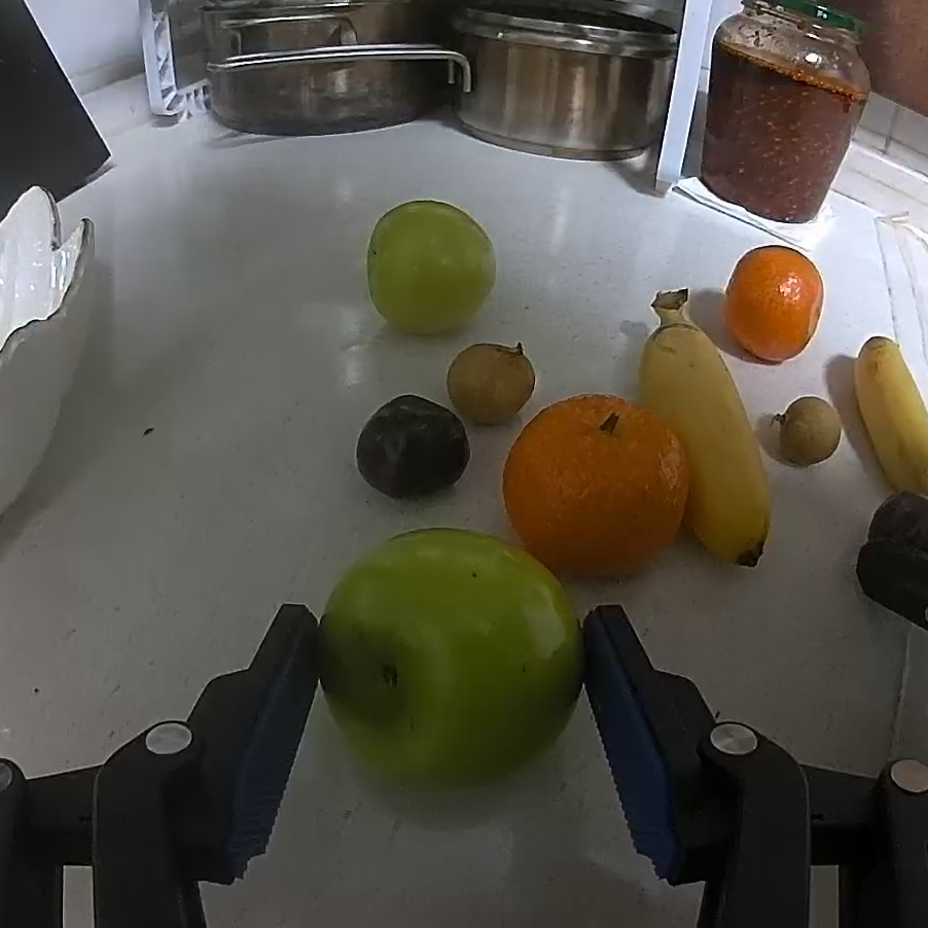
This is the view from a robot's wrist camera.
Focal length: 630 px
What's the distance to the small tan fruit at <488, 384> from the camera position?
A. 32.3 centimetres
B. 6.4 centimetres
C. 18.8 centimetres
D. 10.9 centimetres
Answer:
C
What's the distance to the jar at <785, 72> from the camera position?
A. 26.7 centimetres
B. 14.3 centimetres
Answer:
A
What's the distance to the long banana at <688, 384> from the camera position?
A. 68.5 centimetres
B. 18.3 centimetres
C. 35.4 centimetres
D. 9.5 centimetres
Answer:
B
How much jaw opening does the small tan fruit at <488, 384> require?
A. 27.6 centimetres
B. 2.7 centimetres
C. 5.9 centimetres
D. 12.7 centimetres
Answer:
B
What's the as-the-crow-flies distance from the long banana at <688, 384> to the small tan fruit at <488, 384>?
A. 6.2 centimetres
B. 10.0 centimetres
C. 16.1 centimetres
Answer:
A
